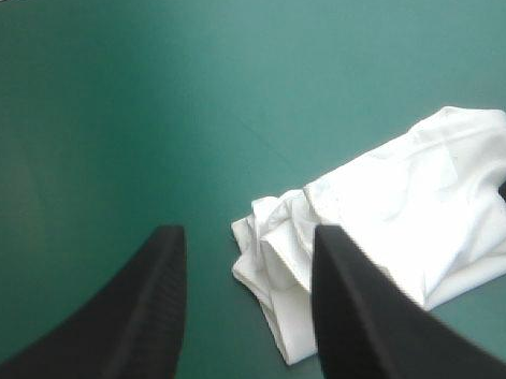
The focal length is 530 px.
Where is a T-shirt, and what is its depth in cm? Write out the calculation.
Location: (414, 204)
Edges: (356, 158), (431, 309)
Span in pixels = √((431 − 356)² + (309 − 158)²) = 169 px
Actual span ≈ 14.1 cm
Depth = focal length × actual span / span in pixels = 530 × 14.1 / 169 = 44.2 cm
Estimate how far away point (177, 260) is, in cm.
10.5
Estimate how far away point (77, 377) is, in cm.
6.3
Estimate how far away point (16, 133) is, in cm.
53.4
